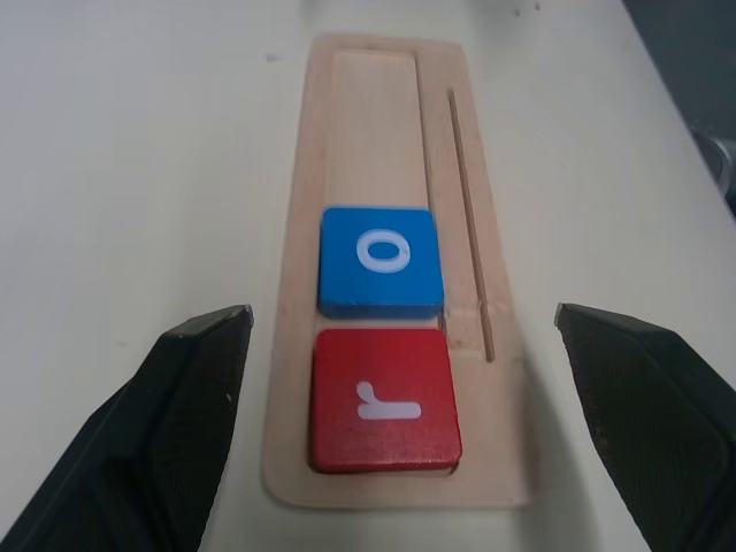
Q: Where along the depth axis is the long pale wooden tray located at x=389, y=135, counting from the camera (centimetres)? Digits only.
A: 17.1
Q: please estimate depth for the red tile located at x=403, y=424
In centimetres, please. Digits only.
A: 10.0
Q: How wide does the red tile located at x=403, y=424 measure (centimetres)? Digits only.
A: 3.2
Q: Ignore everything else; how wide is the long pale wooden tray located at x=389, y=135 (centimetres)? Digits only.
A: 6.8
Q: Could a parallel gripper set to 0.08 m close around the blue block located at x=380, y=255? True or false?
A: true
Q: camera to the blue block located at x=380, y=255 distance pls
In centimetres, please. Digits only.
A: 12.5
